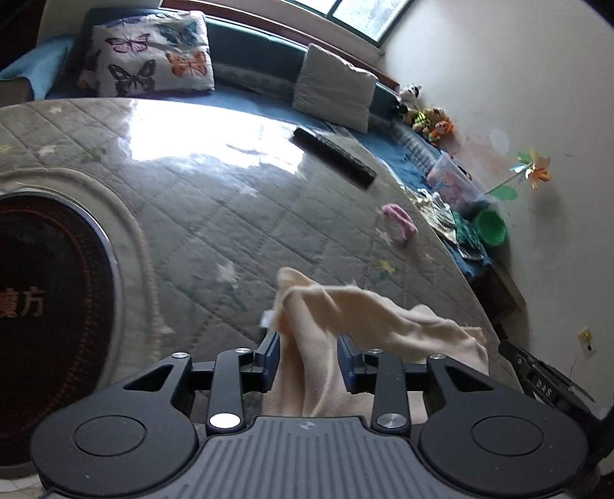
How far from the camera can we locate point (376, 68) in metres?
2.369

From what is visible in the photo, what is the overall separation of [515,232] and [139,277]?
2010 millimetres

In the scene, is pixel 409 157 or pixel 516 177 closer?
pixel 516 177

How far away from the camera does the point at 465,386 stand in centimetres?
8.0

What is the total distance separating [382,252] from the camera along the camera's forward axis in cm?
36.1

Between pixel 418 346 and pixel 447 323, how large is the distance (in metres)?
0.070

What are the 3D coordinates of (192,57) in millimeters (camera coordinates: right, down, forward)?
(-575, -1048, 1022)

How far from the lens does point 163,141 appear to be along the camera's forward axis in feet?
0.966

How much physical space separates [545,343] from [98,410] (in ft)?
6.792

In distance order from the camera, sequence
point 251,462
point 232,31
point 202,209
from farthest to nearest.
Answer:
point 232,31
point 202,209
point 251,462

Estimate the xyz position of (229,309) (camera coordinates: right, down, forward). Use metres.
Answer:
(-0.061, 0.031, 0.210)

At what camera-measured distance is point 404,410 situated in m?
0.067

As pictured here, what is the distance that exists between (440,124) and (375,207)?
1.962m

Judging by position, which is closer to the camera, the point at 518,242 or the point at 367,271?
the point at 367,271

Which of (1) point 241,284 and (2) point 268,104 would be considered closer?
(1) point 241,284

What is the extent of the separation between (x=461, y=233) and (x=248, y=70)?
1.586 metres

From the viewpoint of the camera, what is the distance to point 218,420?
0.060 meters

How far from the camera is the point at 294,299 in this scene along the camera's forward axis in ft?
0.694

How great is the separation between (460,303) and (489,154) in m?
1.835

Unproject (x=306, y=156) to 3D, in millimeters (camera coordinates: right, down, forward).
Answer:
(-4, -183, 435)

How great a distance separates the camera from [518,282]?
1.502m

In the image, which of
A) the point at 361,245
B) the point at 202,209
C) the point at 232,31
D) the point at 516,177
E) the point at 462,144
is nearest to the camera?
the point at 202,209

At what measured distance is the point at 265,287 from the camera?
0.783ft
